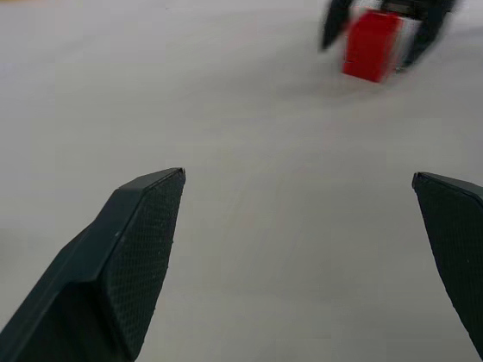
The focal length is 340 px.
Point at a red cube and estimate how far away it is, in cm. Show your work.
Position in the image: (373, 43)
Edges: (358, 78), (380, 12)
Apparent size = sqrt((380 - 358)**2 + (78 - 12)**2) = 70 px
Real size ~ 5.0 cm
Depth = focal length * real size / apparent size = 340 * 5.0 / 70 = 24.3 cm
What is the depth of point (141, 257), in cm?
7.0
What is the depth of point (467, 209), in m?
0.076
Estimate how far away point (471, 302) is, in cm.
7.2
